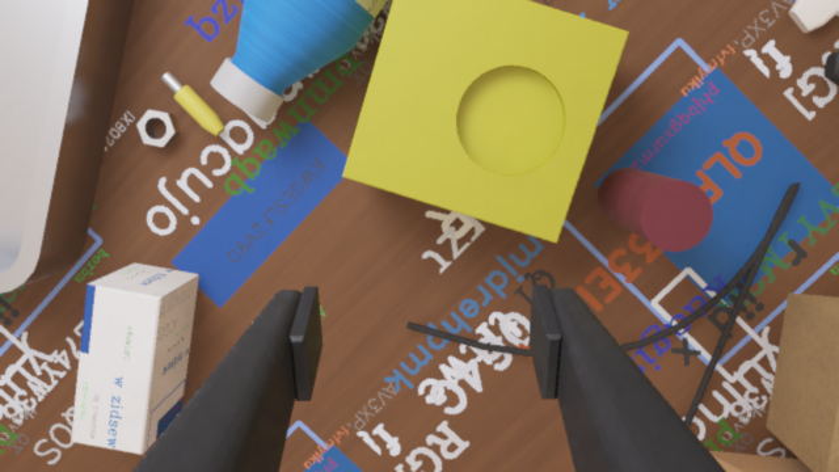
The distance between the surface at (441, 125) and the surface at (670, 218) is 9 centimeters.
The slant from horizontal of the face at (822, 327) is 90 degrees.
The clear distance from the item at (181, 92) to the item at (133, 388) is 7 centimeters.
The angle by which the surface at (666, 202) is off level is 0 degrees.
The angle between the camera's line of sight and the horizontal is 81 degrees.
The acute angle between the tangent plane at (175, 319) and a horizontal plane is 90 degrees.
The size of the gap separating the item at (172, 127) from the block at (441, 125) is 9 centimeters.
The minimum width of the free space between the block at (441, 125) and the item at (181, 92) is 7 centimeters.
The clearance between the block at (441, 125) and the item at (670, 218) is 2 centimeters.
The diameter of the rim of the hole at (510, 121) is 4 centimeters.
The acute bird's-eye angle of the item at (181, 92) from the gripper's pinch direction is 47 degrees.
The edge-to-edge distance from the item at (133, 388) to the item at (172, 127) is 6 centimeters.
